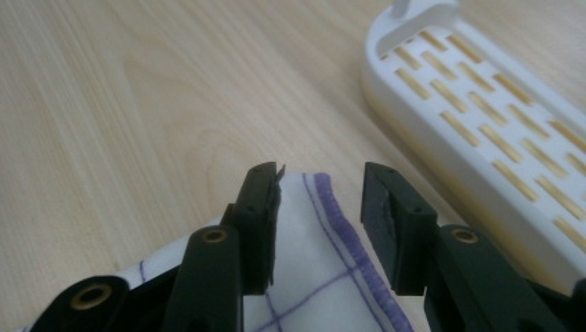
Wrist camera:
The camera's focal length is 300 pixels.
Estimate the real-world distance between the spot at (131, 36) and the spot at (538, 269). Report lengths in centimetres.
About 24.8 centimetres.
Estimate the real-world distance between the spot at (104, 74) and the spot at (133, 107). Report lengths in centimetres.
About 3.4 centimetres.
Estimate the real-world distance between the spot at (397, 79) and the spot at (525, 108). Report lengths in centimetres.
About 6.3 centimetres.
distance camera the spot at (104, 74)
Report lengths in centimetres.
About 18.3 centimetres.
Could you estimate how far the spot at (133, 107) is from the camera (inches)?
About 6.8 inches.
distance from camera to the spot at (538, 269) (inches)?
About 4.7 inches.
